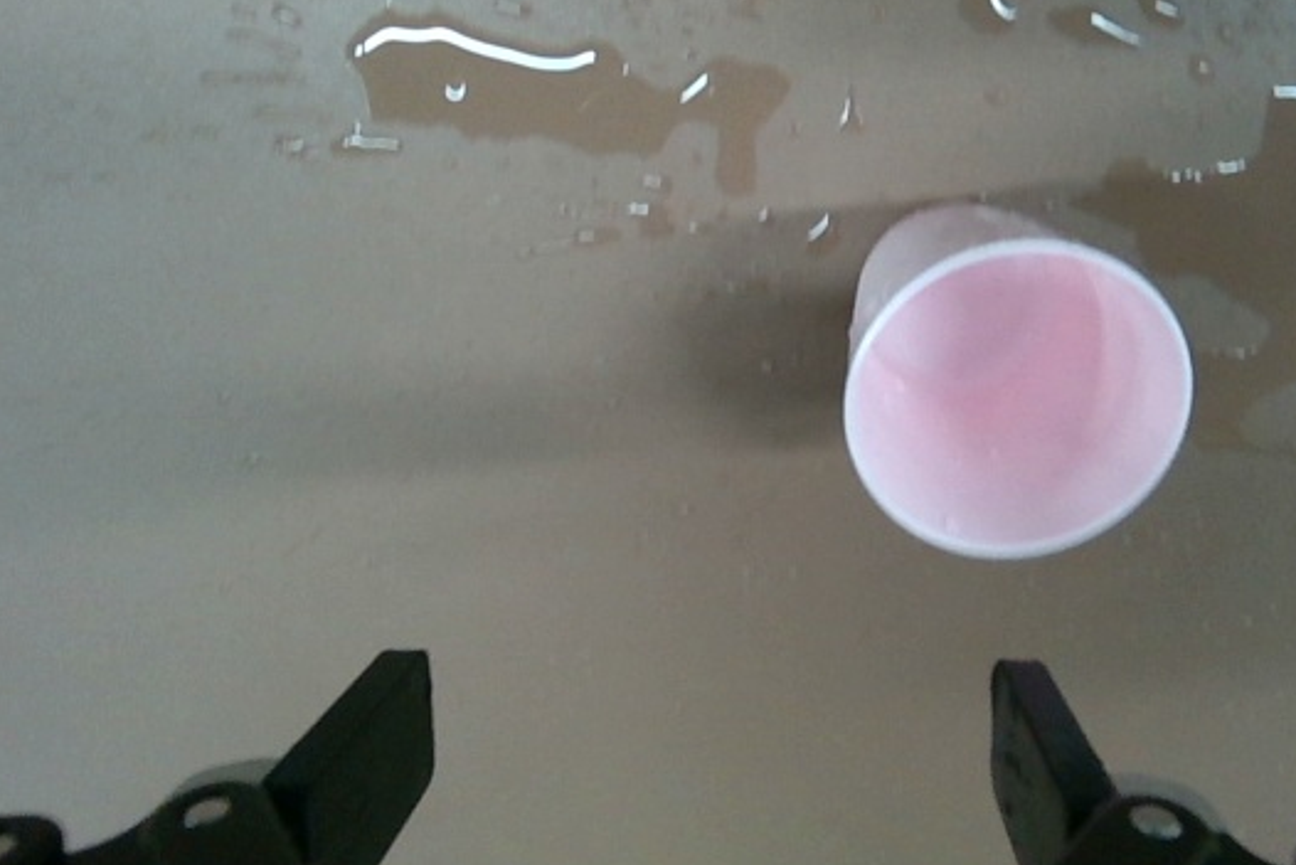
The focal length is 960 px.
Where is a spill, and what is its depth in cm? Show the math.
Pixel: (577, 94)
Edge pixels: (351, 45), (758, 131)
Apparent size = sqrt((758 - 351)^2 + (131 - 45)^2) = 416 px
Physical size ≈ 11.5 cm
Depth = focal length * physical size / apparent size = 960 * 11.5 / 416 = 26.5 cm
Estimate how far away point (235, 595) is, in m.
0.33
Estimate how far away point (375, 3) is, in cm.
25.9
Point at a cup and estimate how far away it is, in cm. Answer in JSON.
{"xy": [1021, 370], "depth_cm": 28.3}
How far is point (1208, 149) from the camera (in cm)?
27.4
